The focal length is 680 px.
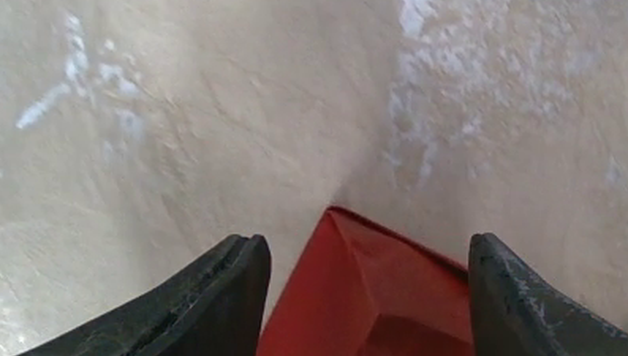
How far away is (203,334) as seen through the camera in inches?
4.04

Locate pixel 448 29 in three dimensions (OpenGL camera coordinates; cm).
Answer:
(4.2, 4.7, -20.8)

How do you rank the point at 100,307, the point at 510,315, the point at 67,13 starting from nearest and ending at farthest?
1. the point at 510,315
2. the point at 67,13
3. the point at 100,307

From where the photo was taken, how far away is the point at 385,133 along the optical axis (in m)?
0.215

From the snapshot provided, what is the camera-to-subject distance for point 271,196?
0.710 feet

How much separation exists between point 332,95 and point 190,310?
120mm

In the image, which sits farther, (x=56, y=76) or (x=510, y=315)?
(x=56, y=76)

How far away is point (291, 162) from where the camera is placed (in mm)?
214

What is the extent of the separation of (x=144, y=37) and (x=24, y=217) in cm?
6.4

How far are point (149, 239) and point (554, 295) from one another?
142 mm

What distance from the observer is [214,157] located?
212 millimetres

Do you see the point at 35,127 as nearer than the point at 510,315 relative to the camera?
No

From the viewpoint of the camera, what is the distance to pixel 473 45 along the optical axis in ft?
0.689

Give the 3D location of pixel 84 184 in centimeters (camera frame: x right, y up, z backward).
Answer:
(-6.6, -0.1, -21.0)

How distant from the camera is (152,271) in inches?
8.62

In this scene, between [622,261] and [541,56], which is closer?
[541,56]

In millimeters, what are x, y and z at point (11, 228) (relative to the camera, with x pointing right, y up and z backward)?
(-87, -14, -211)

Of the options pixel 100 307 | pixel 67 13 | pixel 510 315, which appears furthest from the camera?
pixel 100 307

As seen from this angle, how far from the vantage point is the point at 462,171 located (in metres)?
0.220

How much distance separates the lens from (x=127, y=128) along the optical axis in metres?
0.207

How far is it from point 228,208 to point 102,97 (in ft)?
0.161

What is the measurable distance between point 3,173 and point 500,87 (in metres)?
0.151

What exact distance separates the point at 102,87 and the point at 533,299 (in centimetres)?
14.6
